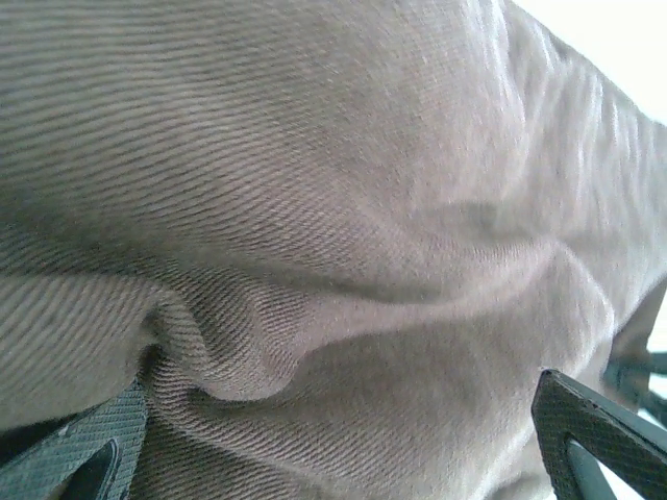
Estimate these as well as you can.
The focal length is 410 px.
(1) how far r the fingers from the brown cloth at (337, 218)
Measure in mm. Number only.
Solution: 41
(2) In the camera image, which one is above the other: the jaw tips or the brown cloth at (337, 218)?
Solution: the brown cloth at (337, 218)
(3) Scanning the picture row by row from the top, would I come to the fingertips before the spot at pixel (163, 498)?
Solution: yes
